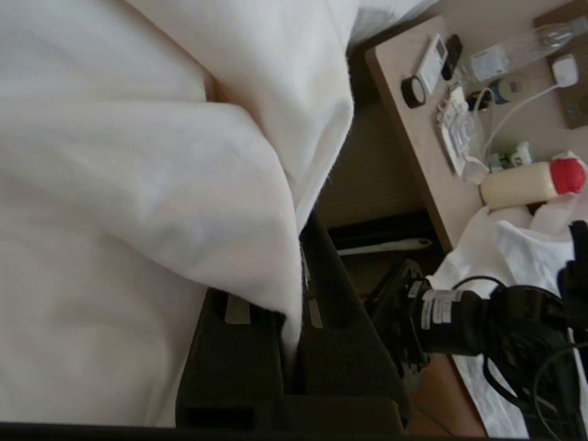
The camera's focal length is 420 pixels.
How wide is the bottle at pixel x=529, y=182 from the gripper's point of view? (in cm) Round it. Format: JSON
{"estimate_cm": 8}
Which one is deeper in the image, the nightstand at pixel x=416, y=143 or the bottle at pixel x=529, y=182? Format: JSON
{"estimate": "bottle"}
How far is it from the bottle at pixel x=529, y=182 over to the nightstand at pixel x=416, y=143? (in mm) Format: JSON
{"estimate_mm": 299}
